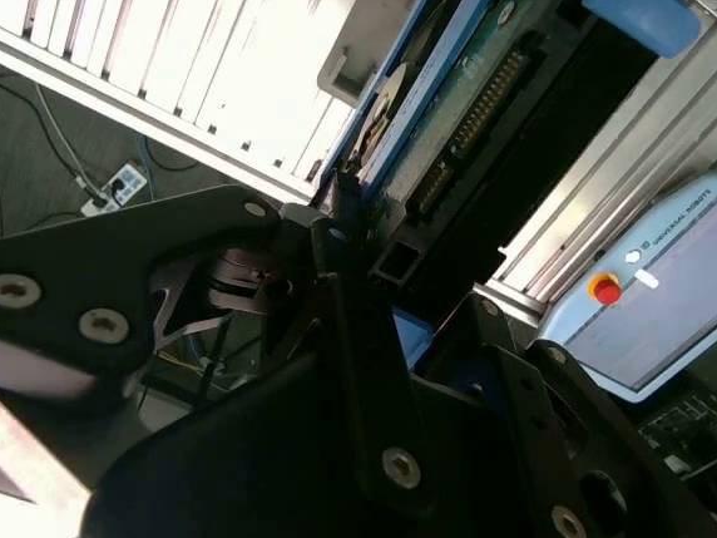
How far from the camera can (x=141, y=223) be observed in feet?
0.292

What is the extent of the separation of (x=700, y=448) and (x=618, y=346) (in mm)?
1719

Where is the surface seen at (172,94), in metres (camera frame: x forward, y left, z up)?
(0.522, 0.198, 0.186)

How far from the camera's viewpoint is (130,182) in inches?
56.65

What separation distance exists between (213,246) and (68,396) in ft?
0.130

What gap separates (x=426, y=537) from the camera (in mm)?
65

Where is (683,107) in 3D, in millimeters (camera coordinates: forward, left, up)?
(534, -354, 176)

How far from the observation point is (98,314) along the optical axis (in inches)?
2.74

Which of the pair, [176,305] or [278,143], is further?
[278,143]

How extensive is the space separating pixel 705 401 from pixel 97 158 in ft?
7.270

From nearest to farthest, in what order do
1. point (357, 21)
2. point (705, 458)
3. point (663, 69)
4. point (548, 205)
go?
point (357, 21)
point (663, 69)
point (548, 205)
point (705, 458)

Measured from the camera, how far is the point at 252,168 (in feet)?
1.867

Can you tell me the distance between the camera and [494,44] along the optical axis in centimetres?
11.0

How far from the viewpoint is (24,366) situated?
62 mm

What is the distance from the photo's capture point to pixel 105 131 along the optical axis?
137.3 cm

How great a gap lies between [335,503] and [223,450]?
0.052ft

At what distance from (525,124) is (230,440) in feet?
0.272

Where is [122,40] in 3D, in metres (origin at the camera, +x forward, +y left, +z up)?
(0.492, 0.240, 0.231)

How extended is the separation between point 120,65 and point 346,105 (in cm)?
23.8

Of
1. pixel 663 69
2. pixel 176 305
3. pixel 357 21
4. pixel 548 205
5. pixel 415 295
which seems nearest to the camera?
pixel 176 305

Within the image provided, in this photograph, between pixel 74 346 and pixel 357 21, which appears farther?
pixel 357 21

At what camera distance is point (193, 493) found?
0.189 ft

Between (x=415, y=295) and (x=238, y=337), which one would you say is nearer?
(x=415, y=295)
